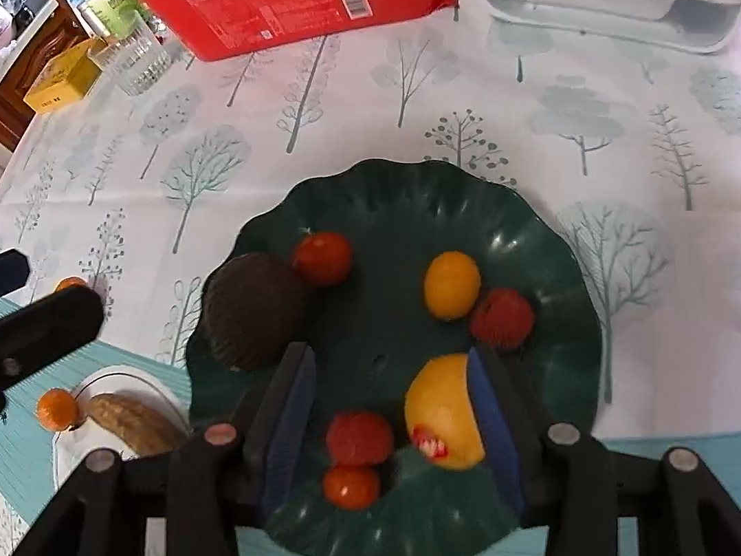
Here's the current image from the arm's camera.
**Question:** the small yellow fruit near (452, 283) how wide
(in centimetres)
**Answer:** 3.1 centimetres

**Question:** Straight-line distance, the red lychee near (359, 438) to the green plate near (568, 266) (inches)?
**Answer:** 5.5 inches

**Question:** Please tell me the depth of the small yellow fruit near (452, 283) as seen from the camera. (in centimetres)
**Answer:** 21.6 centimetres

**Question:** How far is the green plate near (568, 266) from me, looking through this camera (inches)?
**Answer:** 8.3 inches

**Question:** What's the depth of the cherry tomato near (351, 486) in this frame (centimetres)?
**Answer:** 18.6 centimetres

